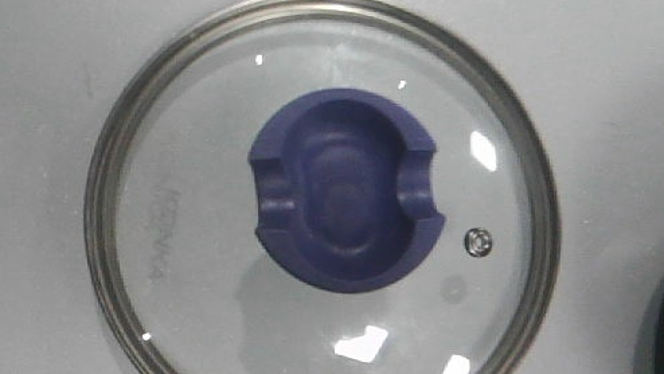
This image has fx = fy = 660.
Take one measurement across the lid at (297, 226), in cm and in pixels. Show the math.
Real size ~ 17.4 cm
Endpoints: (86, 226), (557, 226)
Apparent size = 557 - 86 = 471 px
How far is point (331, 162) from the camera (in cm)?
20.4
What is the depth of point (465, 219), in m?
0.258
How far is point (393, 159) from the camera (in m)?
0.203
